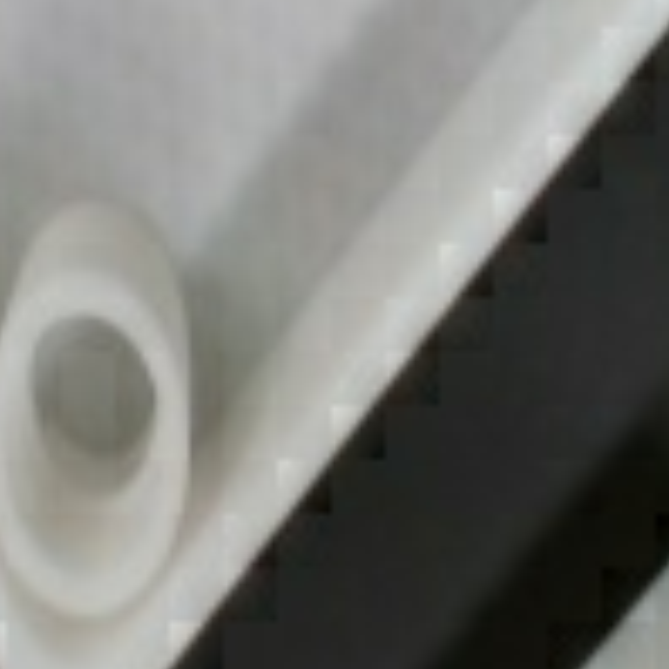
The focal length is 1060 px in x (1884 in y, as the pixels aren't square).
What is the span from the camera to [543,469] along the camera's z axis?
0.689 ft

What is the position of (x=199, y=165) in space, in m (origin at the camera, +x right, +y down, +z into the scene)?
(-0.024, -0.017, 0.189)

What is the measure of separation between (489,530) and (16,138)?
99 millimetres

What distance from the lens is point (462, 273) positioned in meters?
0.169

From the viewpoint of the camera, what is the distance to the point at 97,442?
196mm

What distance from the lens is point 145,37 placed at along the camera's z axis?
0.184 m

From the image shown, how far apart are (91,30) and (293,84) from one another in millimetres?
36

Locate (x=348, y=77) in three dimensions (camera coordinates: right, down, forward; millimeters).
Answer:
(2, -26, 190)

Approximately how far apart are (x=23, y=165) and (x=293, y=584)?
0.225 ft

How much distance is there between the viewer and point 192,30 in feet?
0.607

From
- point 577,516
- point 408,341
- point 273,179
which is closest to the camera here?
point 408,341

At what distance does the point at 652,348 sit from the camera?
208 mm

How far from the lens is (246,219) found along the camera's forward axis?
0.192 meters

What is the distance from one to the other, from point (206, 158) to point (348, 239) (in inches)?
1.07

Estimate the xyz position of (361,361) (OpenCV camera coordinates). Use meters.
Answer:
(0.004, 0.002, 0.170)

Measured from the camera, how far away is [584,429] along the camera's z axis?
210 mm

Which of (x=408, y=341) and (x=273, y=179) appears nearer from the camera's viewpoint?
(x=408, y=341)

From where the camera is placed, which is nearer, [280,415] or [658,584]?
[280,415]

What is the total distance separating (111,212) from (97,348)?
0.62 inches

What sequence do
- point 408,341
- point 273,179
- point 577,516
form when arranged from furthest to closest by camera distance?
point 577,516, point 273,179, point 408,341

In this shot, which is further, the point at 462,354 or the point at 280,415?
the point at 462,354

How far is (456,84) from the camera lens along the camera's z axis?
0.631 feet
